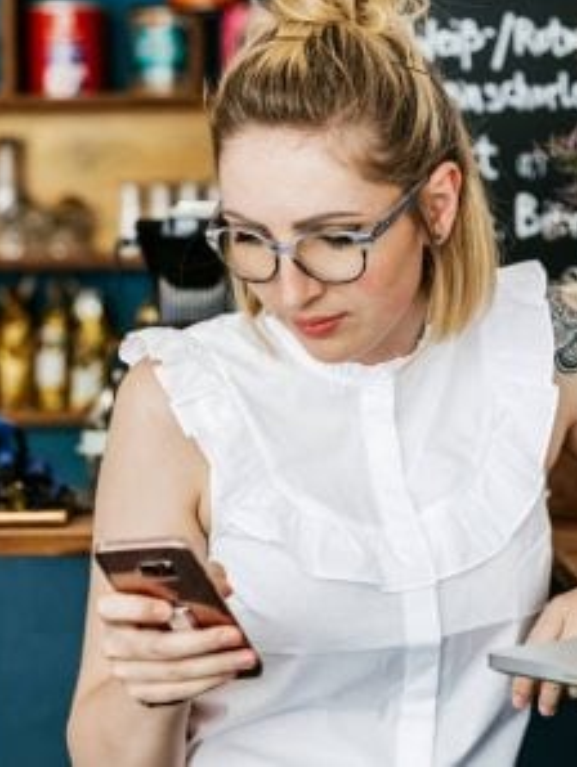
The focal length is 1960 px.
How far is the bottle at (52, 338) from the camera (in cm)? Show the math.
Edge pixels: (56, 280), (50, 413)
Real size ≈ 33.9 cm
Size in pixels = √((56 − 50)² + (413 − 280)²) = 133 px
Depth = focal length × real size / size in pixels = 1960 × 33.9 / 133 = 499.6 cm
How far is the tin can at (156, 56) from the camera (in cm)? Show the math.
Edge pixels: (159, 5), (159, 96)
Real size ≈ 23.1 cm
Size in pixels = 96 − 5 = 91 px
Depth = focal length × real size / size in pixels = 1960 × 23.1 / 91 = 497.5 cm
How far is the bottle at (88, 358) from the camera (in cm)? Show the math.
Edge pixels: (90, 287), (87, 413)
Real size ≈ 32.3 cm
Size in pixels = √((90 − 87)² + (413 − 287)²) = 126 px
Depth = focal length × real size / size in pixels = 1960 × 32.3 / 126 = 502.4 cm
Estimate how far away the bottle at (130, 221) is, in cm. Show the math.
Edge pixels: (132, 181), (126, 260)
Real size ≈ 20.0 cm
Size in pixels = √((132 − 126)² + (260 − 181)²) = 79 px
Depth = focal length × real size / size in pixels = 1960 × 20.0 / 79 = 496.2 cm
